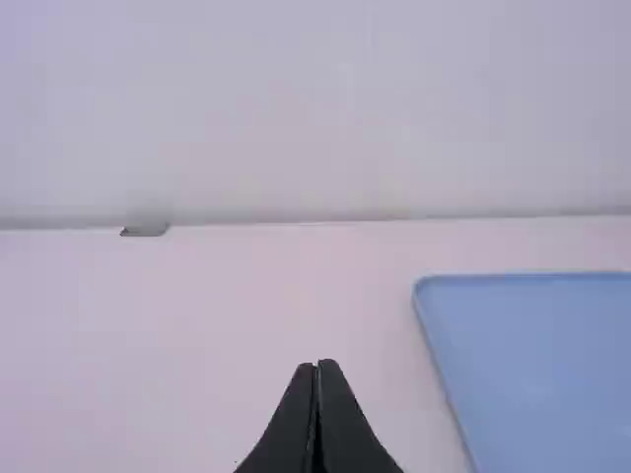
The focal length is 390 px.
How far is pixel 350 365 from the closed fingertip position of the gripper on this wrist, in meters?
0.26

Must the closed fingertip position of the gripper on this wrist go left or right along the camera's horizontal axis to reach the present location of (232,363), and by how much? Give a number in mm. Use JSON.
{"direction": "left", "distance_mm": 77}

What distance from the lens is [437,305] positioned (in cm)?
40.6

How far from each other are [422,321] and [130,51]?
474 millimetres

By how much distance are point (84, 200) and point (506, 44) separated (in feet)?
2.05

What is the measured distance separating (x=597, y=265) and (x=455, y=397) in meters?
0.30

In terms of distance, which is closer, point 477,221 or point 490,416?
point 490,416

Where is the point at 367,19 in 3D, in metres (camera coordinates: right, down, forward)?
(0.061, -0.270, 0.466)

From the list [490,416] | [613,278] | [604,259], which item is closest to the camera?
[490,416]

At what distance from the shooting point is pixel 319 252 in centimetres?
50.5

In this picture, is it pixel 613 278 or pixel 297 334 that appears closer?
pixel 297 334

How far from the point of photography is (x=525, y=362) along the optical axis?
1.117ft

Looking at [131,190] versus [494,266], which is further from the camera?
[131,190]

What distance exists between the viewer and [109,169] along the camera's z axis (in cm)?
55.6

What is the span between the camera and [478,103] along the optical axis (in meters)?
0.52

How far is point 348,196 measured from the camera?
0.58 m

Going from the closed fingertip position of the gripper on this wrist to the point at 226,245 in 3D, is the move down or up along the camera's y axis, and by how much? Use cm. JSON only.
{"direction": "up", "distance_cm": 2.8}

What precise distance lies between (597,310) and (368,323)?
0.781 feet

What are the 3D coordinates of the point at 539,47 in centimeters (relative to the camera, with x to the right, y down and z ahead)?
(28.2, -24.5, 48.4)

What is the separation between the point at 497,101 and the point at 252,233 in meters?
0.38

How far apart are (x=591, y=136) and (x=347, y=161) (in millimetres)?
348

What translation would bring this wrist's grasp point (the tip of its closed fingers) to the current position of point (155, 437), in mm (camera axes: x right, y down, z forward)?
(-123, 113, 194)

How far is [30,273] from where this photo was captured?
47.4 cm

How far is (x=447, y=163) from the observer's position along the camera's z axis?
0.56 m

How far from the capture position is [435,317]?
0.39 metres

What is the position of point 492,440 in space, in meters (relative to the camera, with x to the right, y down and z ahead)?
(0.128, 0.146, 0.279)

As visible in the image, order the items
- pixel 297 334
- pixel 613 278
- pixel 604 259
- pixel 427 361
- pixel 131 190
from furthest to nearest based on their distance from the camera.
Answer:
pixel 131 190 → pixel 604 259 → pixel 613 278 → pixel 297 334 → pixel 427 361
